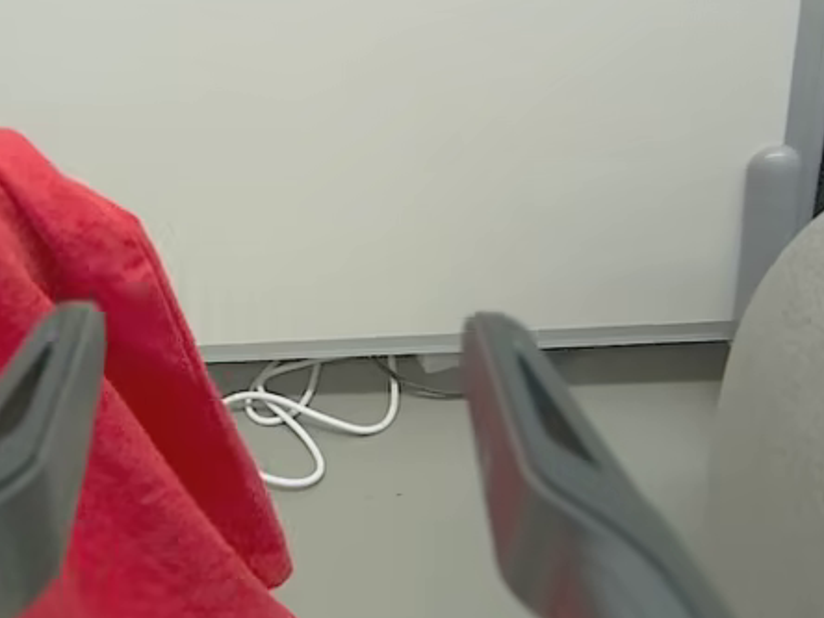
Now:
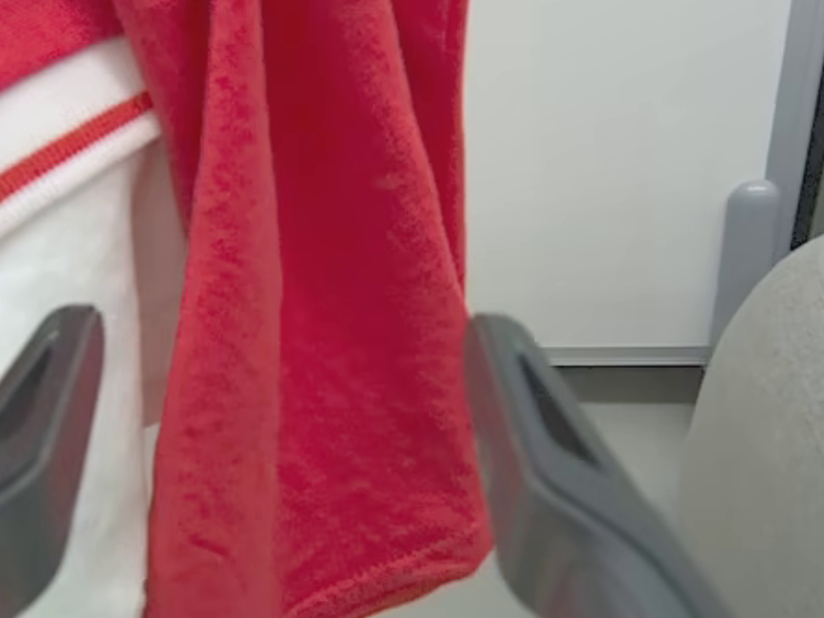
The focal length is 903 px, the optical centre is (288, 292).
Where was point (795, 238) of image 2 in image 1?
[819, 202]
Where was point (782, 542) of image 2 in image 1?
[822, 519]
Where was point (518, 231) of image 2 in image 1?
[530, 210]
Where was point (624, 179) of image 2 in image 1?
[637, 151]
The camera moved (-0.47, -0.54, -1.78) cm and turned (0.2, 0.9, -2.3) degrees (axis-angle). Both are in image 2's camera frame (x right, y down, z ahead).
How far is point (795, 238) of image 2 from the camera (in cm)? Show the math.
In image 1: (819, 202)
Lens distortion: too large to triangulate
Estimated depth: about 73.8 cm
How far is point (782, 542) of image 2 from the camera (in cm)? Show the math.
In image 1: (822, 519)
Lens distortion: too large to triangulate
Estimated depth: about 36.5 cm
